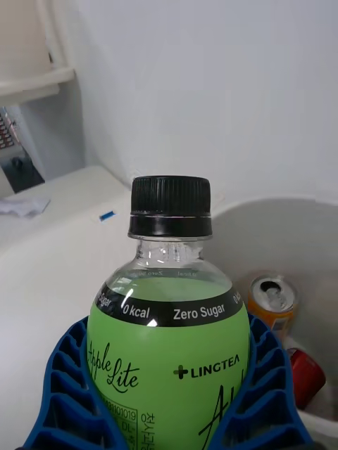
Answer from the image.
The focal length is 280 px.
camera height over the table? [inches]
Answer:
16
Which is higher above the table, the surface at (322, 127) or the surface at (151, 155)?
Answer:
surface at (322, 127)
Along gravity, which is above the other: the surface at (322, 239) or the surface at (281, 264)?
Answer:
surface at (322, 239)
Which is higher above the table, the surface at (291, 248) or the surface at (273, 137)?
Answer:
surface at (273, 137)
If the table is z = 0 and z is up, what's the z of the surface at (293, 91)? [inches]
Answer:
12
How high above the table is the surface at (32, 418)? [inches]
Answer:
0
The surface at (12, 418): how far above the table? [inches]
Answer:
0
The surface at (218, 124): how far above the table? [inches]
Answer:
10
